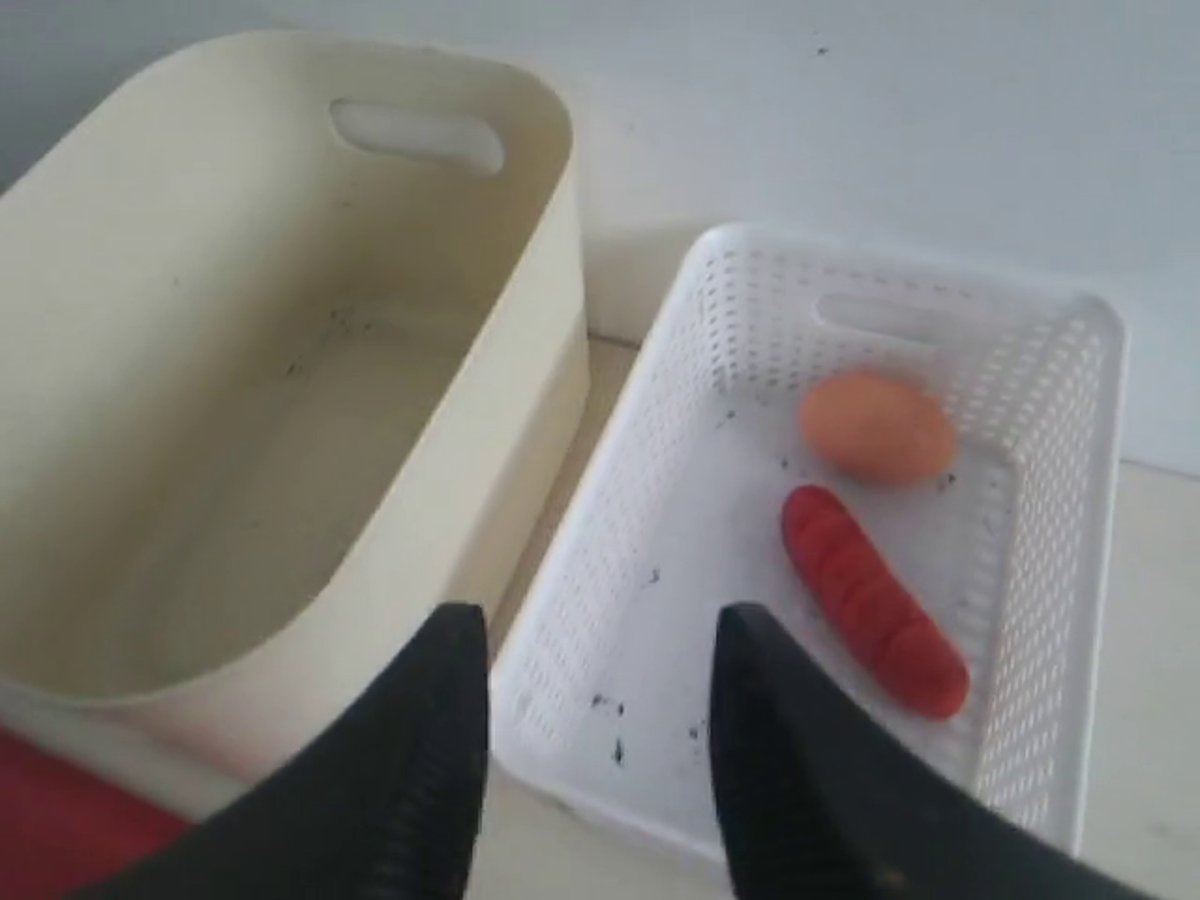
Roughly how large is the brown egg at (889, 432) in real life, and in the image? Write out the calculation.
Real size ~ 5.9 cm
Edges: (801, 403), (954, 454)
Apparent size = sqrt((954 - 801)**2 + (454 - 403)**2) = 161 px
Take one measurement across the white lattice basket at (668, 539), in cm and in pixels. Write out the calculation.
Real size ~ 14.8 cm
Edges: (560, 528), (1103, 582)
Apparent size = sqrt((1103 - 560)**2 + (582 - 528)**2) = 546 px
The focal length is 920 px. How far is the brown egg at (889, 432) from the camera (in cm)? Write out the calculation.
Depth = focal length * real size / apparent size = 920 * 5.9 / 161 = 33.7 cm
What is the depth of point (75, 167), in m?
0.321
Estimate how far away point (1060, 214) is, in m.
0.291
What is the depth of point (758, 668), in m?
0.097
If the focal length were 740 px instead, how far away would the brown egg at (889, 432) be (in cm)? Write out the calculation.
Depth = focal length * real size / apparent size = 740 * 5.9 / 161 = 27.1 cm
